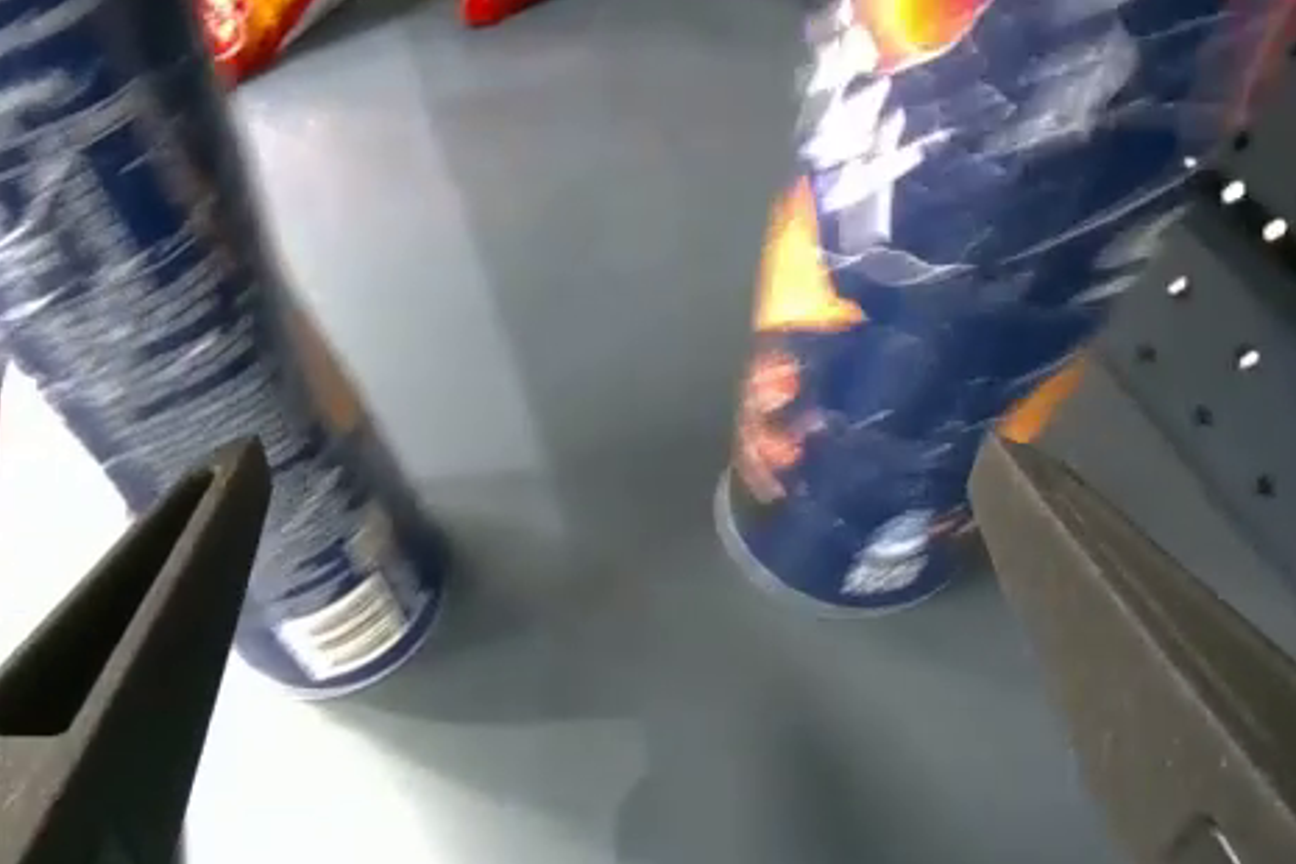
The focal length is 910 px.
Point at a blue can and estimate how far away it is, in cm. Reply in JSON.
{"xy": [20, 121], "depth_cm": 10.6}
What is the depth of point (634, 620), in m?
0.25
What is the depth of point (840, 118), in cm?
15.3
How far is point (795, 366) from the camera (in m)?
0.19
